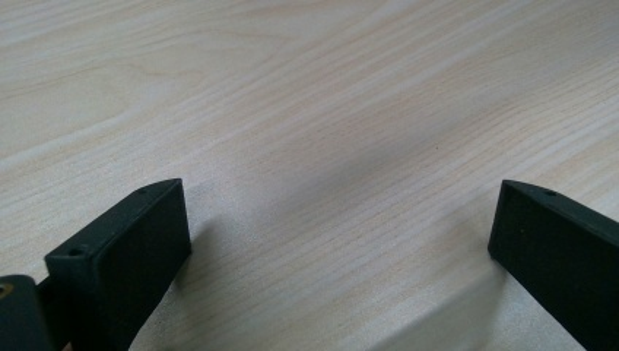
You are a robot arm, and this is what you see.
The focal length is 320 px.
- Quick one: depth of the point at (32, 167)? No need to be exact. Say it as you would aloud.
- One hundred forty-eight millimetres.
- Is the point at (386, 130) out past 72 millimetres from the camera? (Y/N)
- Y.
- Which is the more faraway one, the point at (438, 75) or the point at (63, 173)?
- The point at (438, 75).
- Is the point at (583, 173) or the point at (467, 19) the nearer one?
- The point at (583, 173).
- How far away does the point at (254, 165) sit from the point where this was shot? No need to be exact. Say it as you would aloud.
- One hundred fifty-two millimetres.
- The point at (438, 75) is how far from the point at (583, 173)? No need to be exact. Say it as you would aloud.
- Eighty-five millimetres.
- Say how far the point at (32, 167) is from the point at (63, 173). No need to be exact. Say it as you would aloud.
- Fifteen millimetres.
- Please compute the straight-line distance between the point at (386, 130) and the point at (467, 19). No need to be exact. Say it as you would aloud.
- One hundred six millimetres.
